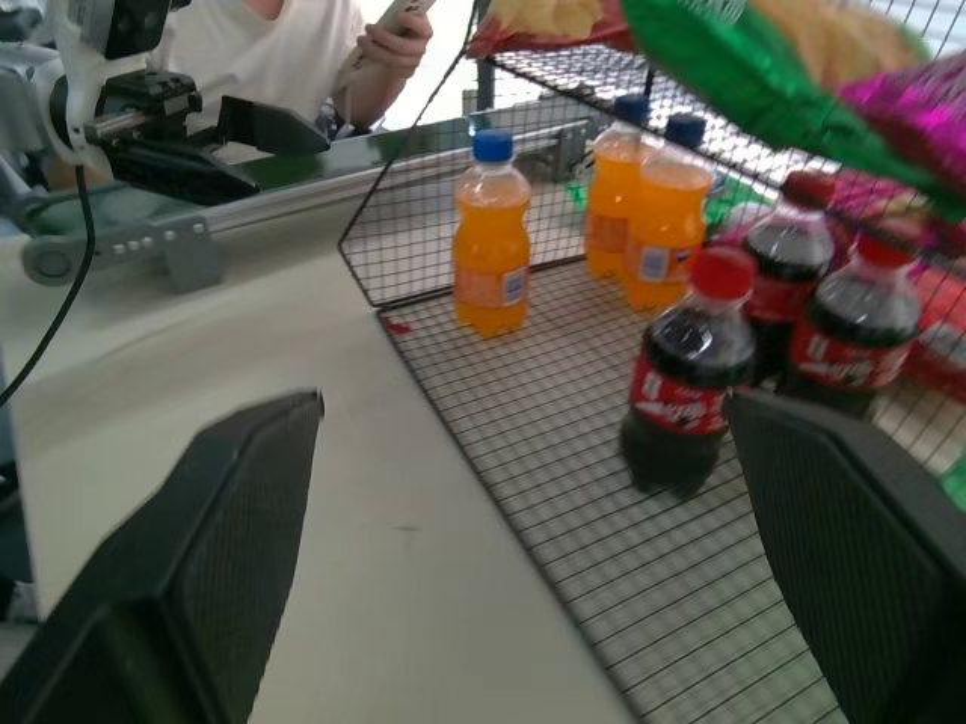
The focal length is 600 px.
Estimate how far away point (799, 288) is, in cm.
39.2
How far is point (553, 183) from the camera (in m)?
0.75
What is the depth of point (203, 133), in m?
0.40
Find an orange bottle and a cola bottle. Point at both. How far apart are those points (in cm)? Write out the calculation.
Orange bottle: at (491, 245), depth: about 45.0 cm
Cola bottle: at (696, 355), depth: about 31.2 cm
Gap in the image plane: about 13.4 cm
Depth gap = 45.0 - 31.2 = 13.8 cm
Distance = sqrt(gap in the image plane^2 + depth gap^2) = sqrt(13.4^2 + 13.8^2) = 19.2 cm
